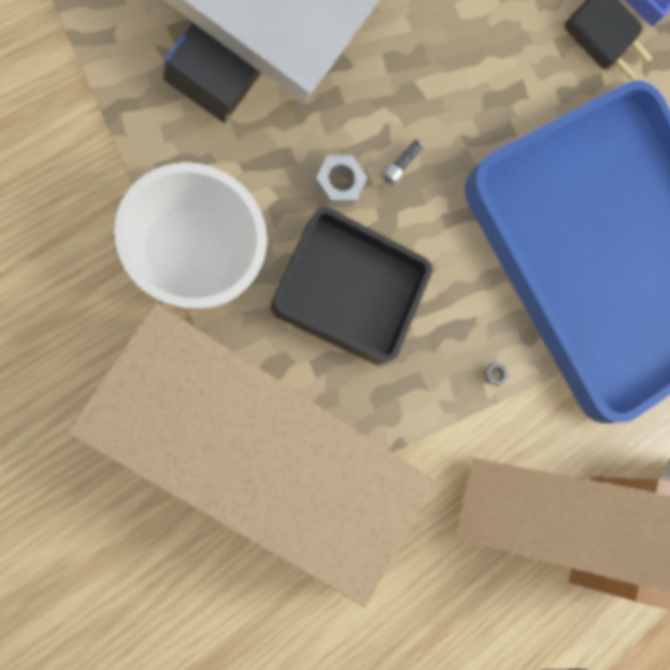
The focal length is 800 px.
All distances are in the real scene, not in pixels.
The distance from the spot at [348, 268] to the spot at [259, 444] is 13cm.
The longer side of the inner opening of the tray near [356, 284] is 7cm.
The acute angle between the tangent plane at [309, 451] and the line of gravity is 90°.
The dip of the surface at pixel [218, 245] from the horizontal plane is 0°.
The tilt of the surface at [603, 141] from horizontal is 0°.
